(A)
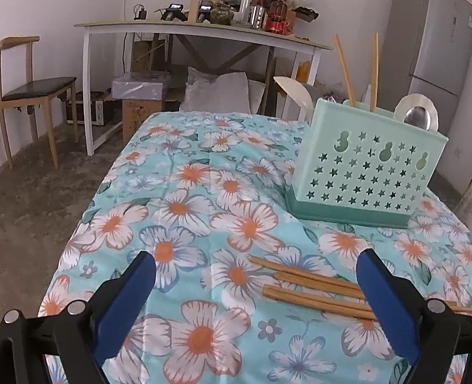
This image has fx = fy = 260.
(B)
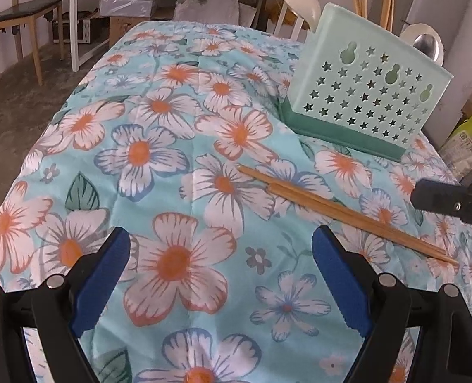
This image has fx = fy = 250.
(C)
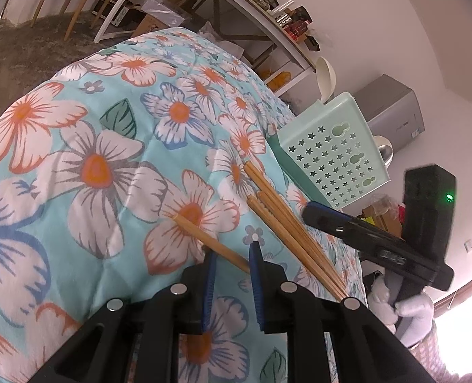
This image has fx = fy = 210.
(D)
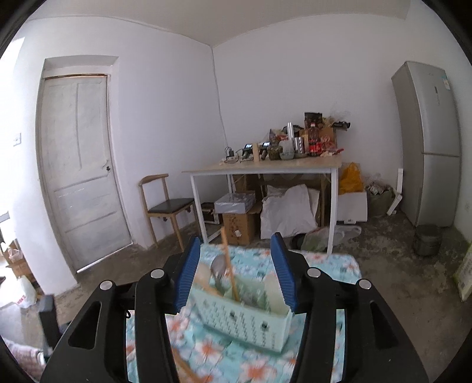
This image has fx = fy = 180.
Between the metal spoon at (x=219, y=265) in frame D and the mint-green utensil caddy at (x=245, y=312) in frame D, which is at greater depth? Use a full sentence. Given the metal spoon at (x=219, y=265) in frame D and the mint-green utensil caddy at (x=245, y=312) in frame D, the farther one from the lens is the metal spoon.
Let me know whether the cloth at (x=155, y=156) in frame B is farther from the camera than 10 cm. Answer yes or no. Yes.
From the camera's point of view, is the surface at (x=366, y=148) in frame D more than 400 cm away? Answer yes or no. No.
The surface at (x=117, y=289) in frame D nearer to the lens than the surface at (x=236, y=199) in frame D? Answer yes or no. Yes.
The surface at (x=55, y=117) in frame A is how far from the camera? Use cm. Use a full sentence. The range from the camera to the surface at (x=55, y=117) in frame A is 154.3 cm.
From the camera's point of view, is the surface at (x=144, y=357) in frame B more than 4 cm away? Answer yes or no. Yes.
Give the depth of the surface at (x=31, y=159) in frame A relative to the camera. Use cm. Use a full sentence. The z-distance from the camera to the surface at (x=31, y=159) in frame A is 118.5 cm.
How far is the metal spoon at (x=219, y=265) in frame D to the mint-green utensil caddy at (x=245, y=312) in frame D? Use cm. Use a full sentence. The vector from the metal spoon at (x=219, y=265) in frame D to the mint-green utensil caddy at (x=245, y=312) in frame D has a length of 13.6 cm.
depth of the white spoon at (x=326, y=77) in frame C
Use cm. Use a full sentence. The white spoon at (x=326, y=77) in frame C is at a depth of 24.0 cm.
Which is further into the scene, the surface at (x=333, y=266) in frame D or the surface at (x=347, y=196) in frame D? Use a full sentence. For the surface at (x=333, y=266) in frame D versus the surface at (x=347, y=196) in frame D, the deeper object is the surface at (x=347, y=196) in frame D.
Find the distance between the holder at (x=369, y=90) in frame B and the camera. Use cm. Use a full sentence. Looking through the camera, the holder at (x=369, y=90) in frame B is about 22.6 cm away.
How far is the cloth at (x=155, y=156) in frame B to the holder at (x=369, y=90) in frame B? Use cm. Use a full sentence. The vector from the cloth at (x=155, y=156) in frame B to the holder at (x=369, y=90) in frame B has a length of 22.2 cm.
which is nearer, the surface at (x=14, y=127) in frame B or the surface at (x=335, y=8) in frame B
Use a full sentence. Of the surface at (x=14, y=127) in frame B and the surface at (x=335, y=8) in frame B, the lower depth value goes to the surface at (x=335, y=8) in frame B.
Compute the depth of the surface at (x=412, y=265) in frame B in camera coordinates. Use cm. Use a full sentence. The camera sees the surface at (x=412, y=265) in frame B at a depth of 17.8 cm.
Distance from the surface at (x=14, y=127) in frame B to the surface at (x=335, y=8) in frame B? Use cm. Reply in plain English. Straight-line distance, the surface at (x=335, y=8) in frame B to the surface at (x=14, y=127) in frame B: 116.7 cm.
